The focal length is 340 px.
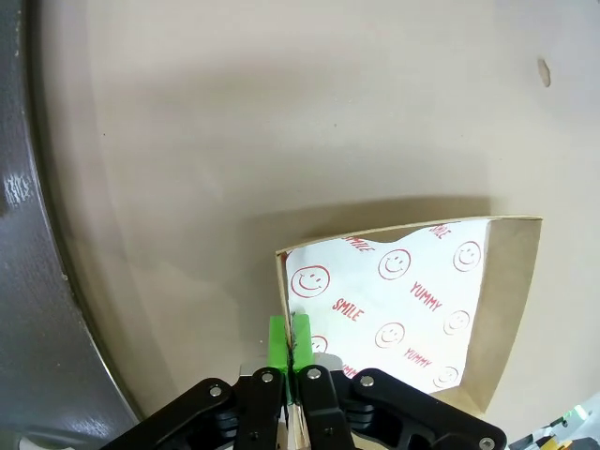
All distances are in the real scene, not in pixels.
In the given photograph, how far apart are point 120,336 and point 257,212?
0.11 metres

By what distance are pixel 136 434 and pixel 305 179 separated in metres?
0.12

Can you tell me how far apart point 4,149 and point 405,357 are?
256mm

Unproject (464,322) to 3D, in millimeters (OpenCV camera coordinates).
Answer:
(106, 57, 189)

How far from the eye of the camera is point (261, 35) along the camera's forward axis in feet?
0.42

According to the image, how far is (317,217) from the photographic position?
160mm

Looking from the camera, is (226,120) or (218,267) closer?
(226,120)

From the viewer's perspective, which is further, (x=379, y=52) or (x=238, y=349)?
(x=238, y=349)

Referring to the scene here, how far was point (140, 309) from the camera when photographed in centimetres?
16.6

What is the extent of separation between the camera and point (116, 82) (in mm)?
129

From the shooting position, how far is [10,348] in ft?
0.52

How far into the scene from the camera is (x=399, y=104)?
145 mm

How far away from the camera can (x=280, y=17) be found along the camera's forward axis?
127 mm

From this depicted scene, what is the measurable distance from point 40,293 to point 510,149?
0.27 metres

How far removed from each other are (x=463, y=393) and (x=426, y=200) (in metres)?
0.14

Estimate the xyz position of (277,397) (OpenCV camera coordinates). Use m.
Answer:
(-0.005, 0.047, 0.089)

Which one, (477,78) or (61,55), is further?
(477,78)

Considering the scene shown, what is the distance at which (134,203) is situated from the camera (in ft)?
0.49

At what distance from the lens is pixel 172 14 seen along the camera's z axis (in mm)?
122

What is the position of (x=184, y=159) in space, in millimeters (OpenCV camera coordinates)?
(-49, -32, 144)

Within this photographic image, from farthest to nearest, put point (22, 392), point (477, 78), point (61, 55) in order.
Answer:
point (22, 392) → point (477, 78) → point (61, 55)

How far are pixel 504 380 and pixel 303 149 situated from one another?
24.2 centimetres

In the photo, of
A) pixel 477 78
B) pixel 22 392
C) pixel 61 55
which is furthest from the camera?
pixel 22 392
